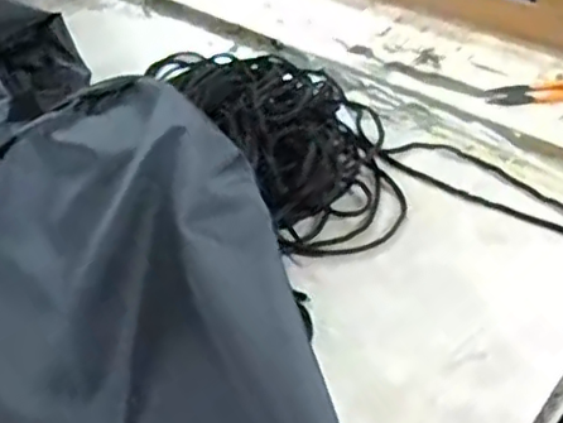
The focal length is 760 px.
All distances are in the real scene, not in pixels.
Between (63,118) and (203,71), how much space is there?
13.1 cm

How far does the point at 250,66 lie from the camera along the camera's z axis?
0.59 m

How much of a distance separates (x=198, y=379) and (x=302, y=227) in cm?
17.9

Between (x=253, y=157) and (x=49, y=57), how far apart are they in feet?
0.68

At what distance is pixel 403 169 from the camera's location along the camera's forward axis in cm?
53.1

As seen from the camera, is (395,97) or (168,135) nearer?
(168,135)

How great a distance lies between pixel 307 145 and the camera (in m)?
0.52

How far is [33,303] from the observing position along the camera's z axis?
0.42 metres

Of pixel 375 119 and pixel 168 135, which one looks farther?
pixel 375 119

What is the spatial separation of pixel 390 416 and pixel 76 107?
11.01 inches

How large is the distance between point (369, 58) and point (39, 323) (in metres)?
0.34

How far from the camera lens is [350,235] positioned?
49.9 cm

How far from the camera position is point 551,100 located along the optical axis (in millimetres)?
552

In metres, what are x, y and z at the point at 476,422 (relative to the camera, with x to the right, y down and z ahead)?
(0.102, 0.110, 0.398)

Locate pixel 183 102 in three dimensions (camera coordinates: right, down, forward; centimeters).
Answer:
(-5.9, -6.6, 46.6)

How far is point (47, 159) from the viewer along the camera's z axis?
46.8 cm

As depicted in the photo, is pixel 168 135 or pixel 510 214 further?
pixel 510 214

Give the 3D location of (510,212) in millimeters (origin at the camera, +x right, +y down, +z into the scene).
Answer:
(150, 1, 496)

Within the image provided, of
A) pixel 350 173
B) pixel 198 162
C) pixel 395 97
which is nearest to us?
pixel 198 162

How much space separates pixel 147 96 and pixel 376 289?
19.0cm

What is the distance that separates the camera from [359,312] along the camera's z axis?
0.46 metres

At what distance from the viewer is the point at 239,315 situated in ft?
1.13

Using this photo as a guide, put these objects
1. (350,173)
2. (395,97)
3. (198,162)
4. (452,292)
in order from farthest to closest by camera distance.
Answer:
(395,97) → (350,173) → (452,292) → (198,162)
